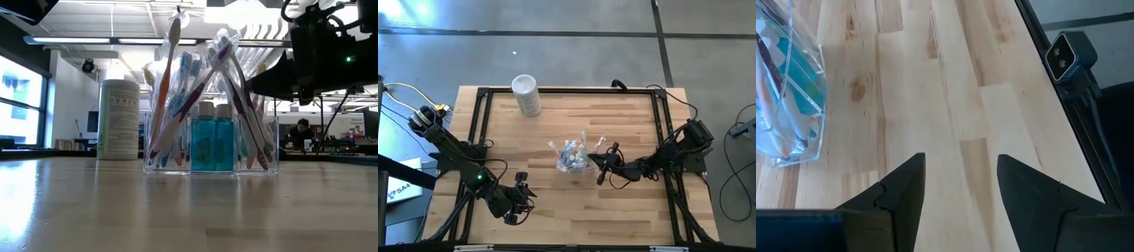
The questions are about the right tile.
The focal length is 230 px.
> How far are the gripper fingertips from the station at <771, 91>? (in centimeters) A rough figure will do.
17 centimeters.
